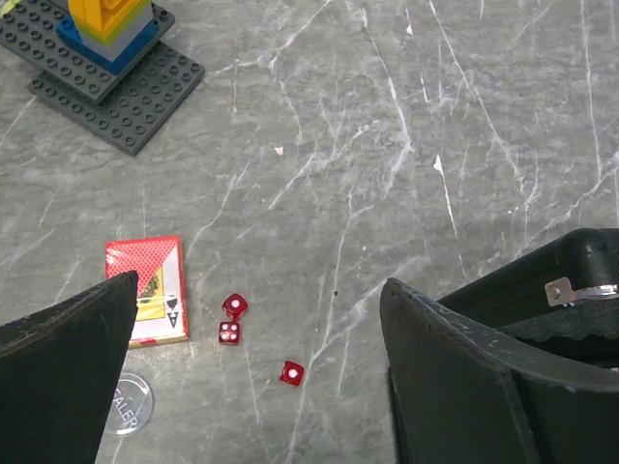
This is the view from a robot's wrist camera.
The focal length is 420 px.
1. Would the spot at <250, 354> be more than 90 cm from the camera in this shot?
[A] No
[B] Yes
[A]
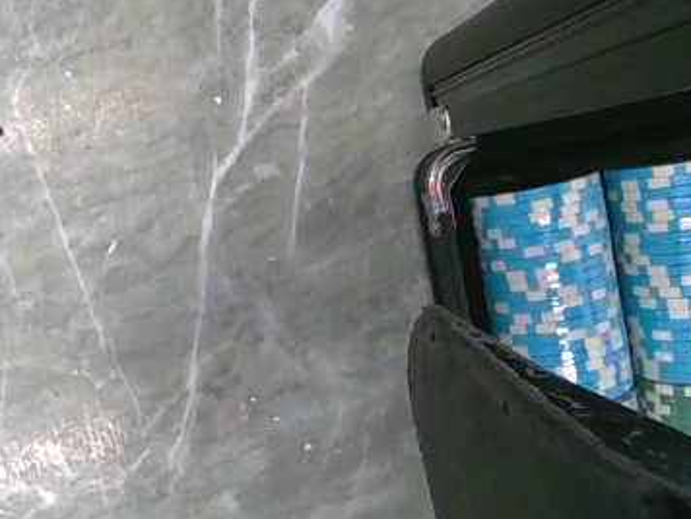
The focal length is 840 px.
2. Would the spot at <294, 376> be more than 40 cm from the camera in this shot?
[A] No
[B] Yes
[A]
